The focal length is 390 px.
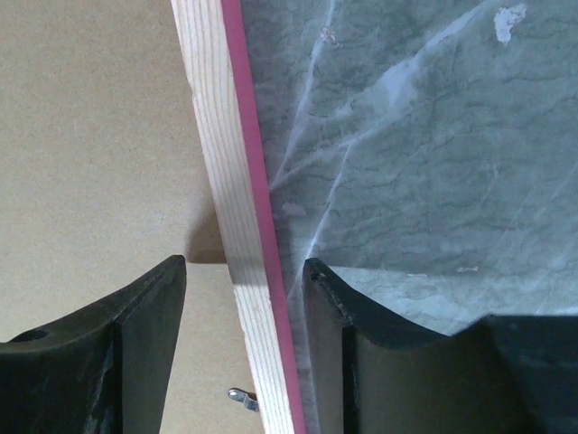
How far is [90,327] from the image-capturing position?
0.249 ft

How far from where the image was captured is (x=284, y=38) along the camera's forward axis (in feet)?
0.41

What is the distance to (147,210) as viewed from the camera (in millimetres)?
149

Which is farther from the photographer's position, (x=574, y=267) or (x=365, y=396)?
(x=574, y=267)

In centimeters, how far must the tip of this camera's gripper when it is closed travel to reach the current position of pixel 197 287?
2.9

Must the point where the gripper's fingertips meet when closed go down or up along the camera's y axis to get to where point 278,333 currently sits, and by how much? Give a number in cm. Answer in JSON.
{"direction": "down", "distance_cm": 2.8}

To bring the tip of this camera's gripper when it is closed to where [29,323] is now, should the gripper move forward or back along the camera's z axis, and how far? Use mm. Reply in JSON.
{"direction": "forward", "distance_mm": 41}

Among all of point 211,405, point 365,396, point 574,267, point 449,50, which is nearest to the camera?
point 365,396

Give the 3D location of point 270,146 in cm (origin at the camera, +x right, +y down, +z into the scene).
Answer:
(-0.7, -2.5, 14.1)

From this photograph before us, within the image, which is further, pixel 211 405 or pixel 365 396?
pixel 211 405

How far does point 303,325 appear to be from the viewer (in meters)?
0.17

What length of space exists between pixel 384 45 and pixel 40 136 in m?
0.13

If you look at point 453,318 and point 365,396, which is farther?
point 453,318

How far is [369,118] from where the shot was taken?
0.13 m

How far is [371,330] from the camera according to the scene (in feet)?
0.25

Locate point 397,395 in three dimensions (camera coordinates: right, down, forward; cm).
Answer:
(1.5, 2.4, 5.4)

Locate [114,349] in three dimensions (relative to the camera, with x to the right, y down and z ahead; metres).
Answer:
(-0.034, 0.026, 0.074)

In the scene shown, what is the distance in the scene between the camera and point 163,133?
0.440 ft

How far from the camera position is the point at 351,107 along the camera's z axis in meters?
0.13

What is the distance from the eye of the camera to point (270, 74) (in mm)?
130

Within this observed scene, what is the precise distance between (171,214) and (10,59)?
0.257ft

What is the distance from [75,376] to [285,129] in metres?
0.10

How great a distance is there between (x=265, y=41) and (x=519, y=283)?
0.12 metres

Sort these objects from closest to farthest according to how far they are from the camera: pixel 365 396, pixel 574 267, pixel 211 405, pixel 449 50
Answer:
pixel 365 396 < pixel 449 50 < pixel 574 267 < pixel 211 405

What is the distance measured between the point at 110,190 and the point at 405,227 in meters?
0.11

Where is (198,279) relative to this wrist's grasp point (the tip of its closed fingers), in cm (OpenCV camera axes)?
(-2.1, 0.8, 1.4)
